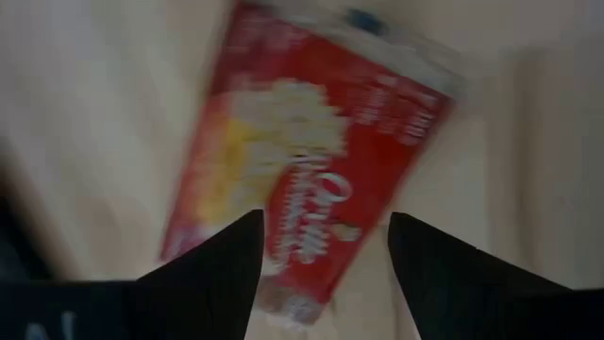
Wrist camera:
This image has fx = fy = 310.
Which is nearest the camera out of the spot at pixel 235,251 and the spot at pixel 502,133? The spot at pixel 235,251 is nearer the lens.
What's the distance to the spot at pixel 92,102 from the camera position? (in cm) Around 15.3 centimeters.
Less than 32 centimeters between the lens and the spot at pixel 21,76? Yes
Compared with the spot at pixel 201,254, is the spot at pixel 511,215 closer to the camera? No
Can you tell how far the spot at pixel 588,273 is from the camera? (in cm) Close to 14.7 centimeters.
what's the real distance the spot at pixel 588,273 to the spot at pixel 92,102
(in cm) ~25.9 centimeters
